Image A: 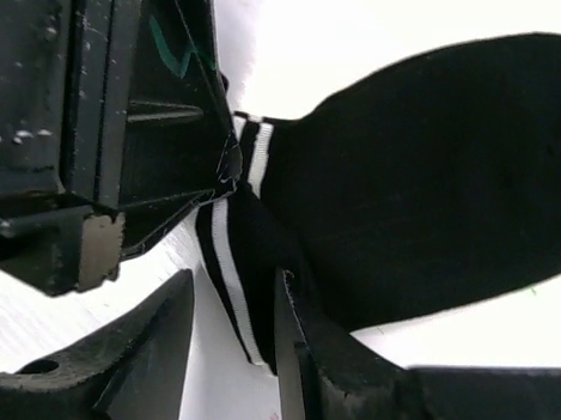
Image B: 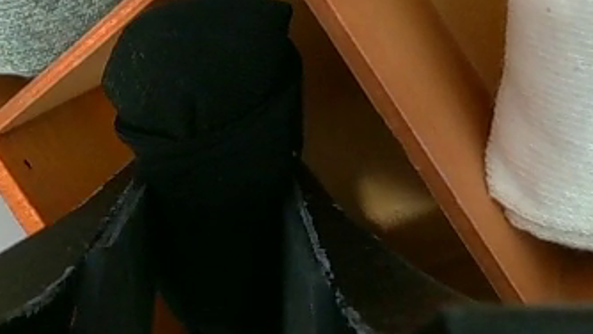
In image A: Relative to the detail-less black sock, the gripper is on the left.
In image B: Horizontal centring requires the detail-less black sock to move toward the right.
